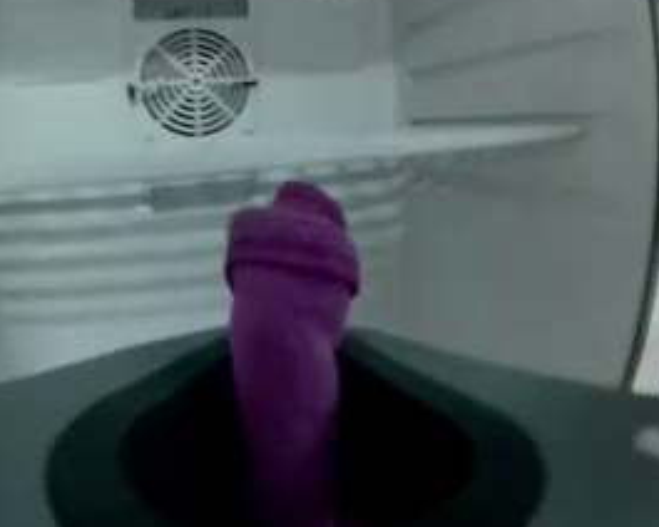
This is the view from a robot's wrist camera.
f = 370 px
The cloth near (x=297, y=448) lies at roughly 0.09 m from the camera.
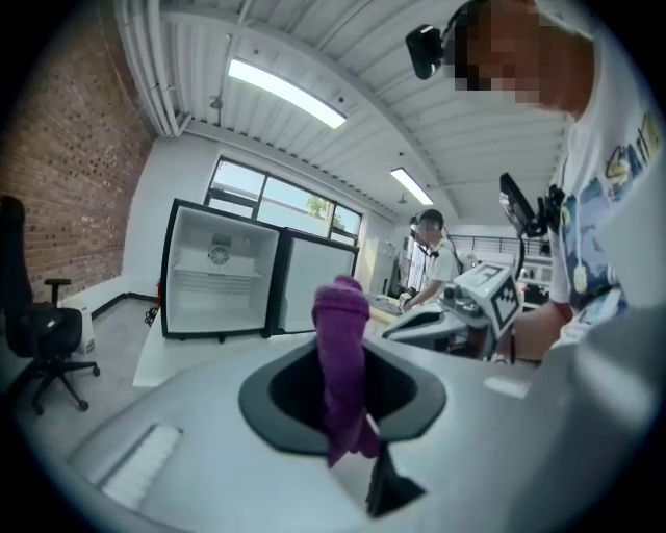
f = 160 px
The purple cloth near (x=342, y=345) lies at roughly 0.07 m from the camera.
